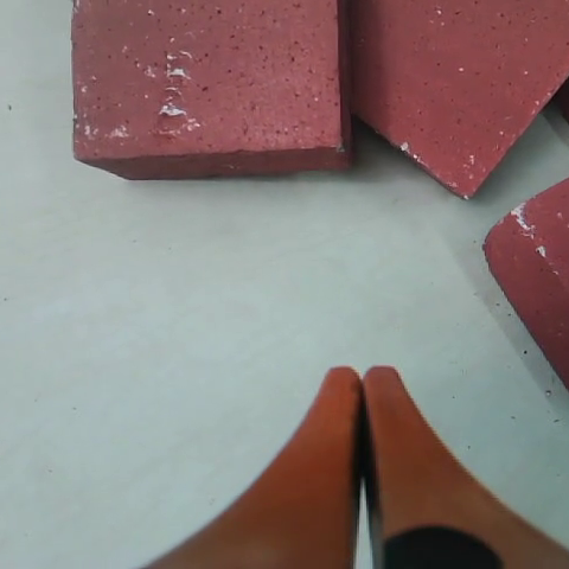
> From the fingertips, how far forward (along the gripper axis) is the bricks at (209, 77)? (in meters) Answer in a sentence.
For the fingertips to be even with the bricks at (209, 77), the arm must advance 0.167 m.
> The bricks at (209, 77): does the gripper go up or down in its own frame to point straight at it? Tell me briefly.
Go up.
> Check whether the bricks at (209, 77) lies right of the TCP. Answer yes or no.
No.
